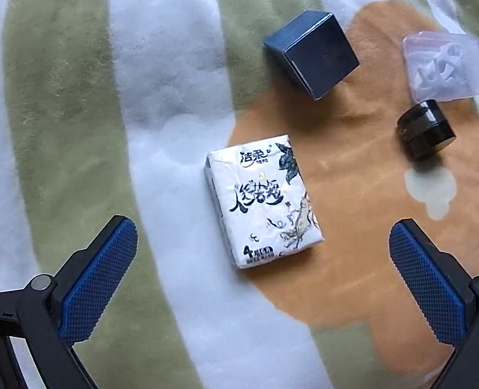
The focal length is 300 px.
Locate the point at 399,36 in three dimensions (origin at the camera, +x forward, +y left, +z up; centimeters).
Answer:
(18.0, -12.1, 11.7)

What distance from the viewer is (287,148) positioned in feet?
0.50

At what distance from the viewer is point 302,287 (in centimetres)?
15.8

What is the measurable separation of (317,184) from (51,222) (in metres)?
0.15

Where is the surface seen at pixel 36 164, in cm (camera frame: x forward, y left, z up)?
(13.9, 11.3, 1.1)

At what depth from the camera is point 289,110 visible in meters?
0.17

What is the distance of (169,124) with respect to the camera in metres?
0.16

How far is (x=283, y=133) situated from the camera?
16.8 cm

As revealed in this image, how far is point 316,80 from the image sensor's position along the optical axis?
155mm

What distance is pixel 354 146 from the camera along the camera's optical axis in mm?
173

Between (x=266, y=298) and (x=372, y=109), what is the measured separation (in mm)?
135

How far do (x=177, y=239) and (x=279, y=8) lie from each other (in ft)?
0.51

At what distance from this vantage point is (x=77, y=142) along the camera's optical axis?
5.70 inches

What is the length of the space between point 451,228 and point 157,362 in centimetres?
20.6
